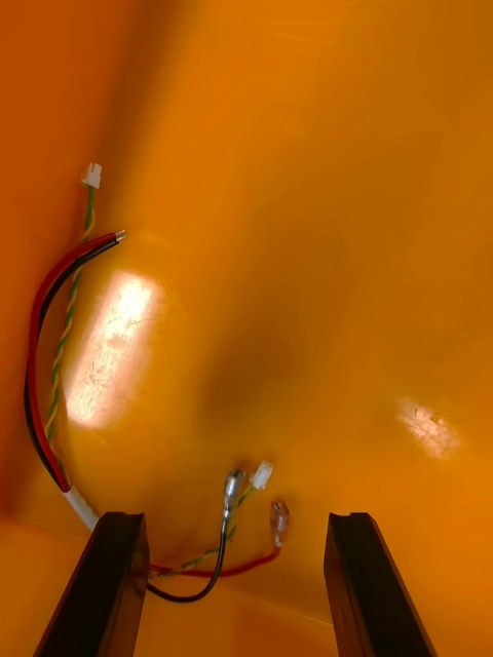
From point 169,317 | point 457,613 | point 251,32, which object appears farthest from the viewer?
point 457,613

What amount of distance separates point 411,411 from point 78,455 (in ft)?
0.36

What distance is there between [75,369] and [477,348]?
12.0 cm

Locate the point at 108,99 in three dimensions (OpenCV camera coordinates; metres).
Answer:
(-0.031, -0.054, 0.095)

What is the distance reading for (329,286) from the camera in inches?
4.39

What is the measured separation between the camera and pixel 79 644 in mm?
69

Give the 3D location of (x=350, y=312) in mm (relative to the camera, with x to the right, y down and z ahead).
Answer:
(32, -4, 114)

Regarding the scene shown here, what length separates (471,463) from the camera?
0.433ft

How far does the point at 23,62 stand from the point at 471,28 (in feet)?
0.30

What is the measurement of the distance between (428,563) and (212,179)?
6.15 inches

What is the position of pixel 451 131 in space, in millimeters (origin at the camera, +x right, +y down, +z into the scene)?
(51, -47, 95)

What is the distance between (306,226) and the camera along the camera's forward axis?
0.11 meters

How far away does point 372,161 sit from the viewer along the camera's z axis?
9.9cm

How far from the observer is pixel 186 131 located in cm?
9.8

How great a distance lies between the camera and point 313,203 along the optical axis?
103mm

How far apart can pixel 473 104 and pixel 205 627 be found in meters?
0.19

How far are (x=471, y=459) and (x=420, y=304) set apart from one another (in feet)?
0.19

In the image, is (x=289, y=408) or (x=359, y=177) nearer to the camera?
(x=359, y=177)

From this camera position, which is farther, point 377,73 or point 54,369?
point 54,369

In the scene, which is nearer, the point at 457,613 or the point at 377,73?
the point at 377,73

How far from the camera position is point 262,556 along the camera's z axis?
6.04 inches

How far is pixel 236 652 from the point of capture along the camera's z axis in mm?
149

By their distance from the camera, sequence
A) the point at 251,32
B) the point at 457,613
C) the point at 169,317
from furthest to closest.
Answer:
the point at 457,613
the point at 169,317
the point at 251,32
